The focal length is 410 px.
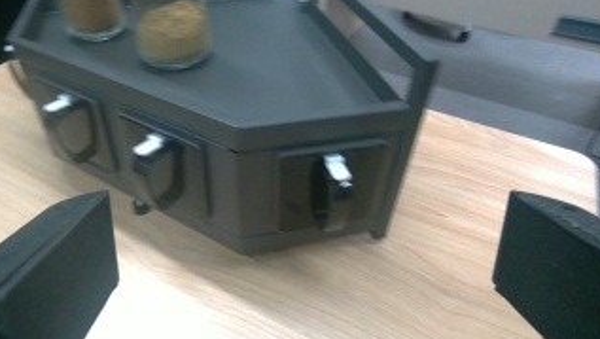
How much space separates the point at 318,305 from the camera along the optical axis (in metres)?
0.381

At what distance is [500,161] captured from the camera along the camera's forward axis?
1.791ft

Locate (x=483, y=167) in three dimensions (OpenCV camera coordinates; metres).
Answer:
(0.230, -0.002, 0.536)

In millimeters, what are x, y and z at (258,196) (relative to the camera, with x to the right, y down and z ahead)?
(-36, 22, 346)

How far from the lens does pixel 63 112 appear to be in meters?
0.372

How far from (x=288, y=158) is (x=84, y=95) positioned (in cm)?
20.4

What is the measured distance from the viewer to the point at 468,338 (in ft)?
1.206

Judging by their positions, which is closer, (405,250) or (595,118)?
(405,250)

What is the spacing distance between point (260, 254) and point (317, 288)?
0.067m

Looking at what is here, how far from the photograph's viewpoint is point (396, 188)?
0.385 m

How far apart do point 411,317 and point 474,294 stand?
6.8 centimetres

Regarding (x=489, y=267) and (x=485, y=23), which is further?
(x=485, y=23)

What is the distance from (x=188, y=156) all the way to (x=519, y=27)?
4.876ft

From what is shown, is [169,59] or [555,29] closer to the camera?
[169,59]

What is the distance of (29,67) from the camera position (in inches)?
15.44

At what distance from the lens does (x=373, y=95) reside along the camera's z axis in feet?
1.285

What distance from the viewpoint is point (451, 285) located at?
406 millimetres

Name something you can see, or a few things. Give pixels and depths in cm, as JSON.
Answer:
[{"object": "rack", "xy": [284, 65], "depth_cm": 42.5}]
